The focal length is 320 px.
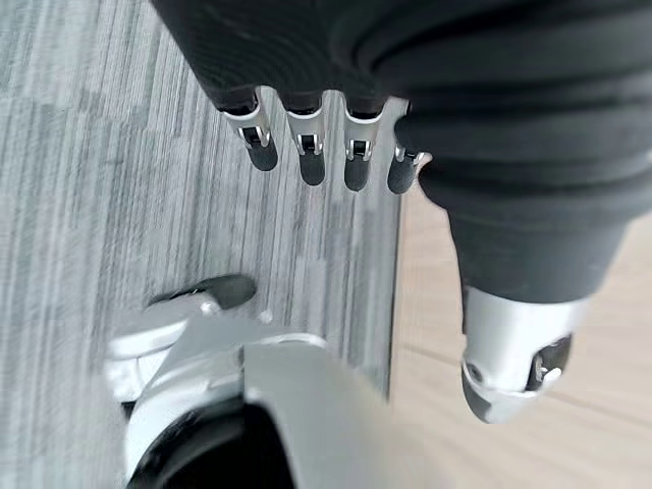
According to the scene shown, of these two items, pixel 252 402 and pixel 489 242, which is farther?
pixel 252 402

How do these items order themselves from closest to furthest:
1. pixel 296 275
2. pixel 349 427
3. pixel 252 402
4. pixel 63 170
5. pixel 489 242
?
pixel 489 242, pixel 349 427, pixel 252 402, pixel 63 170, pixel 296 275

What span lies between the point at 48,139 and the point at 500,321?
2.242 feet

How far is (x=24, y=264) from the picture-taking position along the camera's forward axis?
486 millimetres

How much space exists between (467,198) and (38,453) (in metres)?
0.710

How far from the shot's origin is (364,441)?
0.108 meters

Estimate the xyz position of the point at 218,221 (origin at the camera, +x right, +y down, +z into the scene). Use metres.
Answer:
(-0.224, -0.081, 0.619)

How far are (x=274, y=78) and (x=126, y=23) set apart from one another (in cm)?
69.3

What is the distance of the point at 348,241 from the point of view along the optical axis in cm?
75.8

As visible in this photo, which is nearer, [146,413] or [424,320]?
[146,413]

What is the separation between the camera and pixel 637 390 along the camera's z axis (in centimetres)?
39.6

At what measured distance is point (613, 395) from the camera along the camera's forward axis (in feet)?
1.363

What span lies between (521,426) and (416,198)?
0.513m

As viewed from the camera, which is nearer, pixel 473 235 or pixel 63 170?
pixel 473 235

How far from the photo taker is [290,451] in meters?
0.107

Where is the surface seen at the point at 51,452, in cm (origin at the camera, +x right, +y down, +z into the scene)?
(-44.1, 29.5, 49.2)

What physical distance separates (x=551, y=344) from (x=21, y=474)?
2.380 ft

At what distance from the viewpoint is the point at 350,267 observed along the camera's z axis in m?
0.761

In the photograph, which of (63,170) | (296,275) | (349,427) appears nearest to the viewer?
(349,427)

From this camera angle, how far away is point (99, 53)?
53.2cm

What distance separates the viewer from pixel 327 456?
0.103 m

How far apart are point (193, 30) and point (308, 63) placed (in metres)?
0.024

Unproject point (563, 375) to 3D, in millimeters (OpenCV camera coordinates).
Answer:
(332, 162, 462)
